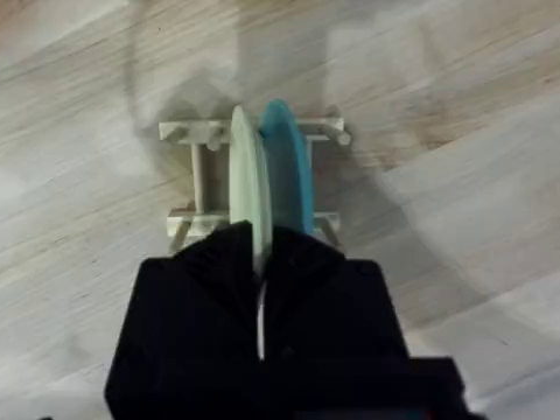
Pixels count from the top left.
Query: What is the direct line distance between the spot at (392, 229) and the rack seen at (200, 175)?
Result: 0.153 metres.
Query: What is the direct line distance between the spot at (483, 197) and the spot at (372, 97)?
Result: 0.117 metres.
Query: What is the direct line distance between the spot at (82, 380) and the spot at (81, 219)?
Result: 0.143 metres.
